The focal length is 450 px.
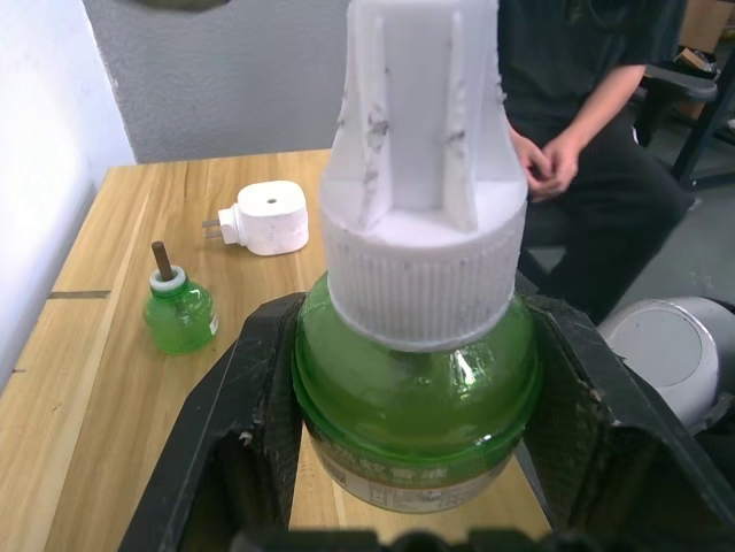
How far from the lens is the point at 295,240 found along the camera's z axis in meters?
0.358

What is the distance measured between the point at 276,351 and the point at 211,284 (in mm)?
282

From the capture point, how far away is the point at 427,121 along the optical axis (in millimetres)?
55

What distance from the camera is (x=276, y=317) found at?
0.076 meters

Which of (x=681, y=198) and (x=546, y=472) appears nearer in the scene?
(x=546, y=472)

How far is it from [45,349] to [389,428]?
305mm

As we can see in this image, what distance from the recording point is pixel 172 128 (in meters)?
0.649

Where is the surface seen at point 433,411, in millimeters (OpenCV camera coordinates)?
(9, 19, 64)

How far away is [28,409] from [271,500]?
0.260m

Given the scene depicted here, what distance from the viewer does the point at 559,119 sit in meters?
0.903

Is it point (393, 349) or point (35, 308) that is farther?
point (35, 308)

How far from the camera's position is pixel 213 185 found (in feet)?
1.470

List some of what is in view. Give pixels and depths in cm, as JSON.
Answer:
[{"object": "capped bottle", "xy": [416, 381], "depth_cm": 6.3}, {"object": "heater", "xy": [265, 220], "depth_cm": 34.3}, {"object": "person", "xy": [586, 151], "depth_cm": 89.5}]

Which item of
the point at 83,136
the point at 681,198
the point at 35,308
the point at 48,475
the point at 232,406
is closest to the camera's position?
the point at 232,406

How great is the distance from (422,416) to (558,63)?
3.281ft

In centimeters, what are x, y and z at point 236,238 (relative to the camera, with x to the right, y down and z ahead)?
(-10.4, -2.9, 35.8)

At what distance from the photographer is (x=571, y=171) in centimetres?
84.6

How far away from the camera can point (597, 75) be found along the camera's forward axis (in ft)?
2.900
